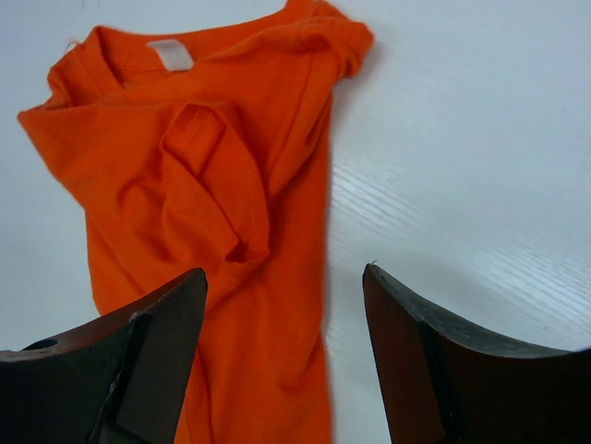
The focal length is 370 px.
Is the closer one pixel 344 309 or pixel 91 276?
pixel 344 309

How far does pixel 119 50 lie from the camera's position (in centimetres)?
28.8

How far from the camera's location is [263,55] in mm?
232

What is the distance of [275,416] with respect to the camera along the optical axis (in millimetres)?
251

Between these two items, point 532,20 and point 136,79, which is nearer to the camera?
point 532,20

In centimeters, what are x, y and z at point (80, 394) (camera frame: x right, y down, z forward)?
(-3.7, 2.9, 6.2)

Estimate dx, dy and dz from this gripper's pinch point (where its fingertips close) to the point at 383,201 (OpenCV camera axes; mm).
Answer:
(58, -34, 76)

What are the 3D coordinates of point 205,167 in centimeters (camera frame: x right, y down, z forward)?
(-6.5, -4.0, 25.9)

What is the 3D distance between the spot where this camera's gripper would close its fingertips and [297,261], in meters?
0.091

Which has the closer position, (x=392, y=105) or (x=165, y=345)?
(x=165, y=345)

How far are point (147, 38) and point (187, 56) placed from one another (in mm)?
66

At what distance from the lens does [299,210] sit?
0.240m

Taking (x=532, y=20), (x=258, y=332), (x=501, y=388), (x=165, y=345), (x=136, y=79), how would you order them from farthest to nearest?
(x=136, y=79), (x=258, y=332), (x=532, y=20), (x=165, y=345), (x=501, y=388)

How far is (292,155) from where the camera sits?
9.02 inches

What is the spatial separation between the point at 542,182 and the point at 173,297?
0.195 metres

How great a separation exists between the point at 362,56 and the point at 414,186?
8.2 cm

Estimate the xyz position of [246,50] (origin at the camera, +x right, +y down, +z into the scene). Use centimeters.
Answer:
(-3.3, -11.2, 23.3)

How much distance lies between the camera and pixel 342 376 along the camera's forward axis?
9.27 inches

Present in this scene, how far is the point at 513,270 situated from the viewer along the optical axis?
0.199 m

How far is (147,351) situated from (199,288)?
48 mm

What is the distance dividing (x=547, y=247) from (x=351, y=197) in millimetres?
111

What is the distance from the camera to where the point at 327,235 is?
9.39 inches

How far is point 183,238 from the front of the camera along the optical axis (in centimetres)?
25.7

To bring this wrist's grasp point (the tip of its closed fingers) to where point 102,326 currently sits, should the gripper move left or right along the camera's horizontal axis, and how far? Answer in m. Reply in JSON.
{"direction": "left", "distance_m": 0.040}

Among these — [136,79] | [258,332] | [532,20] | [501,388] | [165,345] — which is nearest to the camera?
[501,388]

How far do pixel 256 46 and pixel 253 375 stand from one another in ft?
0.721

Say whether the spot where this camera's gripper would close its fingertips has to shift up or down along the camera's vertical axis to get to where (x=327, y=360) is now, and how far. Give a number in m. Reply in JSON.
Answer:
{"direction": "down", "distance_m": 0.070}
